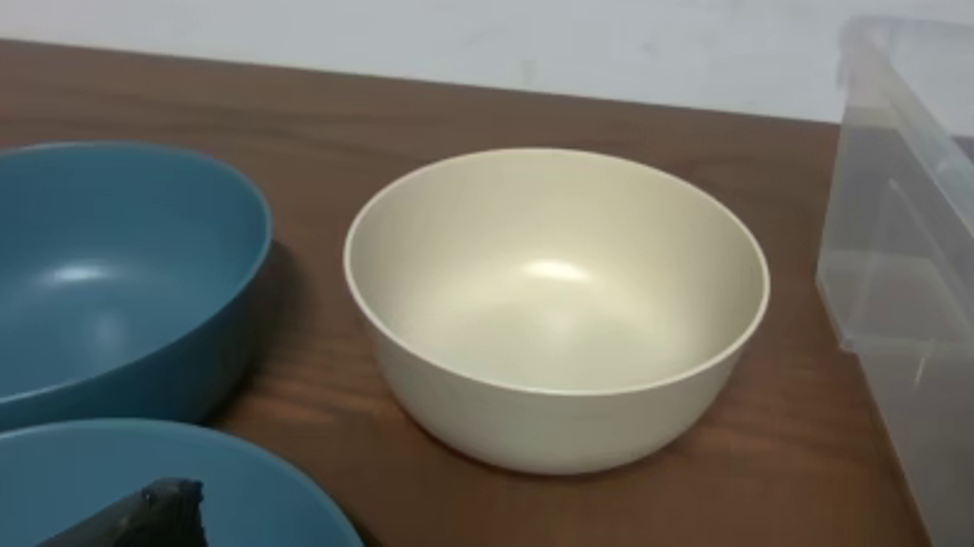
Question: Forward gap along the gripper's pointing direction between gripper tips and the cream bowl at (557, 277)?
Answer: Around 269 mm to go.

